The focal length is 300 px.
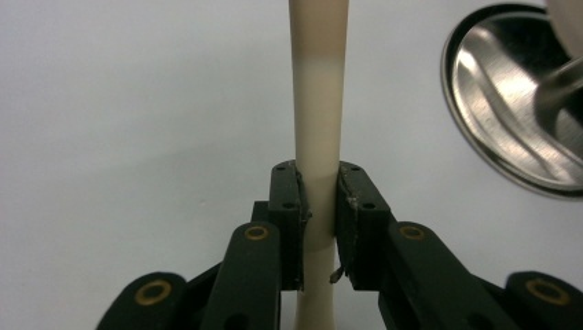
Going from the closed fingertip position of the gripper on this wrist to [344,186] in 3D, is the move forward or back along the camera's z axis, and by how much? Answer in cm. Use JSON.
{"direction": "back", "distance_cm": 3.2}

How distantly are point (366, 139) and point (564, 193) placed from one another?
0.411 feet

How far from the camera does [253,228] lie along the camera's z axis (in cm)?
6.7

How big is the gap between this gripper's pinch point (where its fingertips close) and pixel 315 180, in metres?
0.03

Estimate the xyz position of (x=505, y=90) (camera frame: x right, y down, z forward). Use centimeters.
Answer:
(14.2, -5.0, 19.6)

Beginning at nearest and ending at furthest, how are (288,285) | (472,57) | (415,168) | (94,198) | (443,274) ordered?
1. (443,274)
2. (288,285)
3. (94,198)
4. (415,168)
5. (472,57)

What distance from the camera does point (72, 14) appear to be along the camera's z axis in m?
0.18

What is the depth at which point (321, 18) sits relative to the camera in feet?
0.23

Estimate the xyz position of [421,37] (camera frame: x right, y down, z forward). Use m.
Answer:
(0.091, -0.090, 0.208)

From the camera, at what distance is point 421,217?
6.58 inches

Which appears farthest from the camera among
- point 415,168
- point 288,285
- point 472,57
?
point 472,57

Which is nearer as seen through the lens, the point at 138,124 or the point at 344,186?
the point at 344,186

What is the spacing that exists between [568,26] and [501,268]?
13.1cm

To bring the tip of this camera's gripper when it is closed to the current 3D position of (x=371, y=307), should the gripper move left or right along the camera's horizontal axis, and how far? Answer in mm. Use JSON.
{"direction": "right", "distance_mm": 31}

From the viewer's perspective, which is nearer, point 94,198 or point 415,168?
point 94,198

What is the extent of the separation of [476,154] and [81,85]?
0.775 feet

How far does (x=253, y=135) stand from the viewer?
170 millimetres

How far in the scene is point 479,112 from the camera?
19.0cm

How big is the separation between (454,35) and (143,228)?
0.762 feet

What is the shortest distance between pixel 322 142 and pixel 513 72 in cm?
19.7

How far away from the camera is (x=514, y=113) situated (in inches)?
7.55

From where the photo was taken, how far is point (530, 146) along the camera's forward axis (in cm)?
18.7

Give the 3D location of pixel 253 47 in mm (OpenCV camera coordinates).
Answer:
(-24, -74, 188)

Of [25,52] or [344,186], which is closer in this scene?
[344,186]

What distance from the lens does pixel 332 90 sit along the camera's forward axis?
0.07 meters

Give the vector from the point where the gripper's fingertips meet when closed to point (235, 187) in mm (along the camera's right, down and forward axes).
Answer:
(-39, 4, 46)

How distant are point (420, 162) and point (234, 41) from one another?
0.14m
